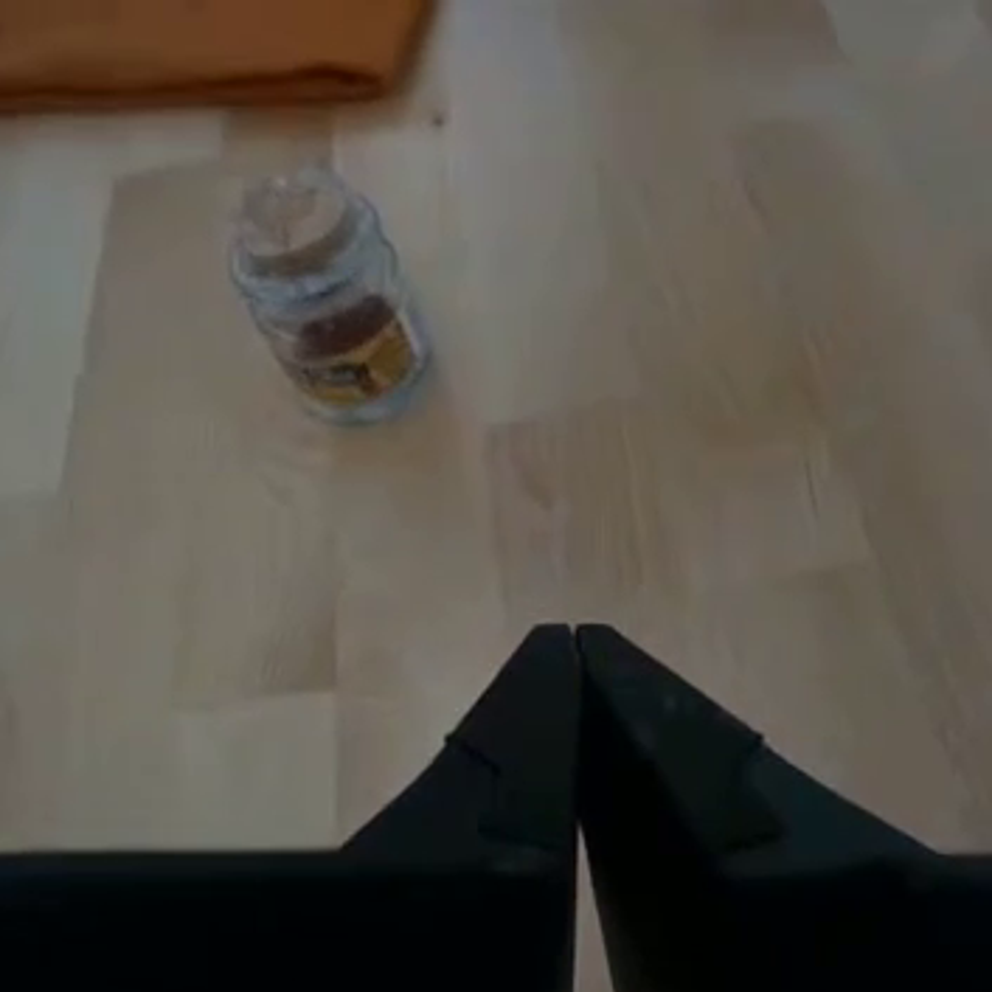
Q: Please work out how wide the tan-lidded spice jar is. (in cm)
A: around 3.8 centimeters
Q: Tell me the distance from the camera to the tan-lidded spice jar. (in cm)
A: around 21.4 centimeters
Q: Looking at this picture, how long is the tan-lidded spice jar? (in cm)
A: around 6.9 centimeters
